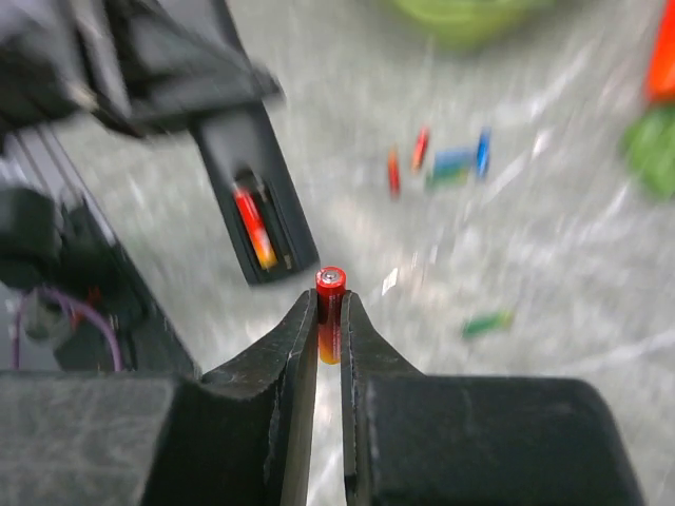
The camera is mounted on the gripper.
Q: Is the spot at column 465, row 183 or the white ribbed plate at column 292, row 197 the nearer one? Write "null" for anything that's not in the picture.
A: null
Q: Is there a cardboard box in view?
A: No
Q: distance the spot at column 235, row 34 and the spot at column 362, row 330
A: ~21.5 cm
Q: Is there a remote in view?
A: Yes
